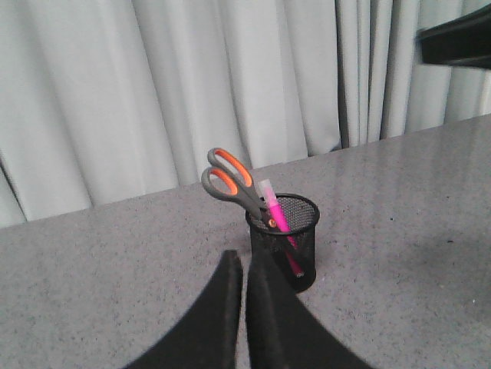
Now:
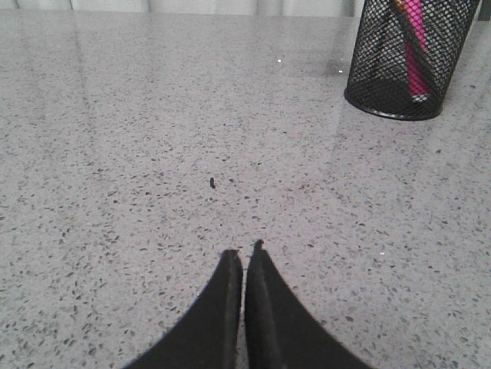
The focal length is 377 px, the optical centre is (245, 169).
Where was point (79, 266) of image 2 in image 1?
out of view
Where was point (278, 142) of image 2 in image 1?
hidden
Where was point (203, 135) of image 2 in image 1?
hidden
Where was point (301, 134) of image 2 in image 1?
hidden
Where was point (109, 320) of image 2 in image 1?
out of view
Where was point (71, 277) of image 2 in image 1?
out of view
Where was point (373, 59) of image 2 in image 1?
hidden
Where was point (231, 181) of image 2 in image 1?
out of view
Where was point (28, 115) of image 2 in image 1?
out of view
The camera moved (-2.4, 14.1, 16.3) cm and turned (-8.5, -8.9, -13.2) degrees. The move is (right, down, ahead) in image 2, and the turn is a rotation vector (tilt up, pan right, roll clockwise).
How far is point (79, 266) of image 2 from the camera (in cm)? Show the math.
Match in image 1: out of view, so can't triangulate
Estimated depth ≈ 16.9 cm
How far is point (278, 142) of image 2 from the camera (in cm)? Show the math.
Match in image 1: hidden, so can't triangulate
Estimated depth ≈ 26.5 cm
